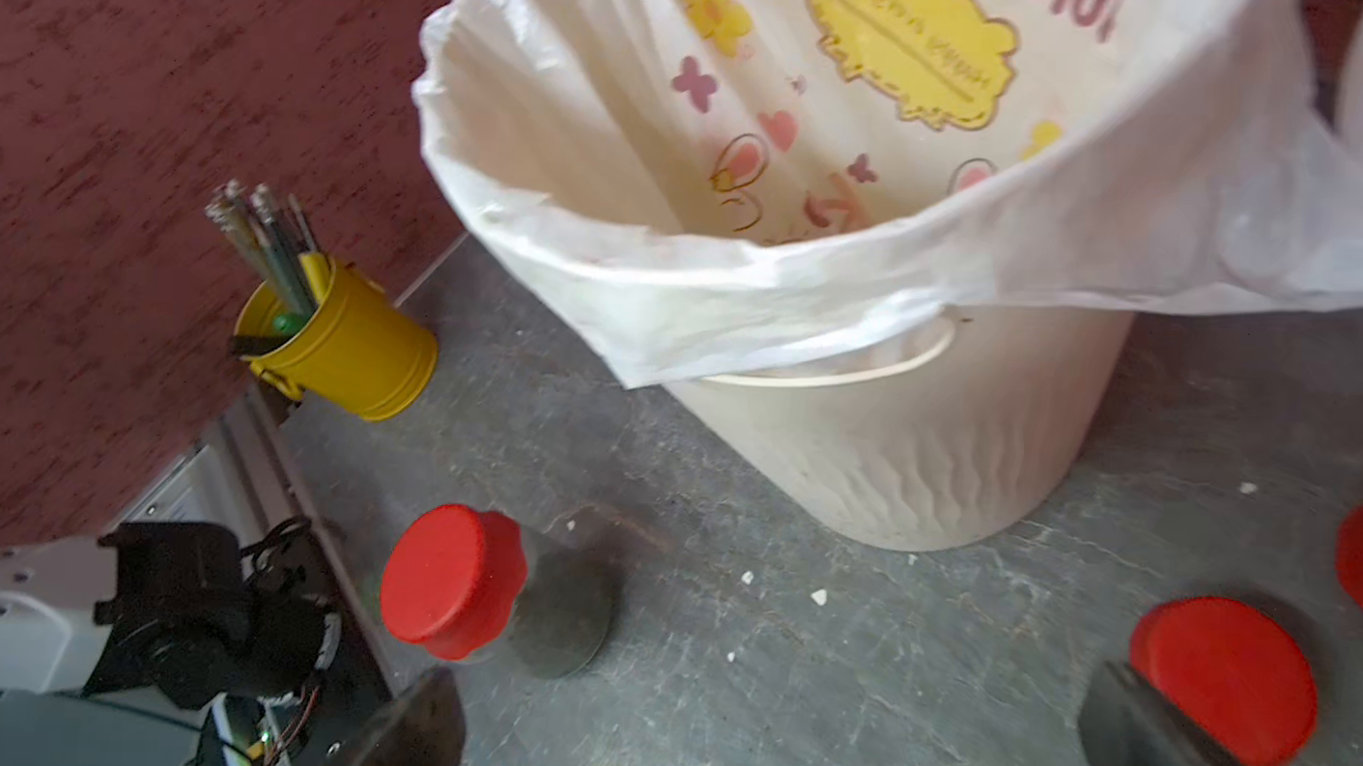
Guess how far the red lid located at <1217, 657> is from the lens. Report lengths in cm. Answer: 29.6 cm
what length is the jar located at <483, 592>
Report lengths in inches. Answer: 5.3 in
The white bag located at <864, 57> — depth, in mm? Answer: 329 mm
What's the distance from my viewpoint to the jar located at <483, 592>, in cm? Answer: 32.2 cm
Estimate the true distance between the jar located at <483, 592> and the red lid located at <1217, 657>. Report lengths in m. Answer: 0.347 m
